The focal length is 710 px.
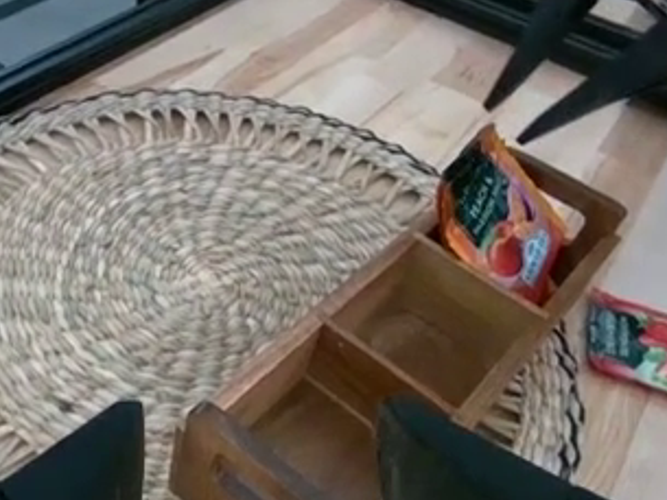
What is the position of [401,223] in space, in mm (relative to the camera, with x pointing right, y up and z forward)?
(38, 15, 440)

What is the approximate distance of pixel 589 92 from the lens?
1.144ft

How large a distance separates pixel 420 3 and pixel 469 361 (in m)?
0.420

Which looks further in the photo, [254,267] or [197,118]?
[197,118]

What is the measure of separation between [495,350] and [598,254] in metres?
0.070

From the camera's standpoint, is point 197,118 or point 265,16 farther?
point 265,16

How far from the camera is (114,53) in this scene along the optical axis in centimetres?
50.6

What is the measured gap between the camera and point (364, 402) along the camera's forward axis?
0.311 metres

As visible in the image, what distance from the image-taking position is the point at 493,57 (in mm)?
629

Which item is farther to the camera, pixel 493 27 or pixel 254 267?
pixel 493 27

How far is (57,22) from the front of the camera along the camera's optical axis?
2.174 m

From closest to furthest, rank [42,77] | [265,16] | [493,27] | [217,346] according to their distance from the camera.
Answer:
1. [217,346]
2. [42,77]
3. [265,16]
4. [493,27]

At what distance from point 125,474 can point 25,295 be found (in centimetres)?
27.6

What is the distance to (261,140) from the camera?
18.40 inches

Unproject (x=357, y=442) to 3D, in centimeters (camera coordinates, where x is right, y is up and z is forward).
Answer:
(1.0, -8.4, 31.1)

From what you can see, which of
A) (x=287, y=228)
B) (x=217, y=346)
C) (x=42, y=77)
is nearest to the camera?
(x=217, y=346)

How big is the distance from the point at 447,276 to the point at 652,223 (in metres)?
0.215

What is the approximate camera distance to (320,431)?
31.0 centimetres

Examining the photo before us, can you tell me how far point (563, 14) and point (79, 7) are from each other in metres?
2.246

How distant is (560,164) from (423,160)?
0.101m

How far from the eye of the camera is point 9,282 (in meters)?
0.333

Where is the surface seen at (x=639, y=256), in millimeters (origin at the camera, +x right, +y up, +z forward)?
(183, -6, 473)

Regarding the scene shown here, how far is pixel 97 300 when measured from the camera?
338 mm
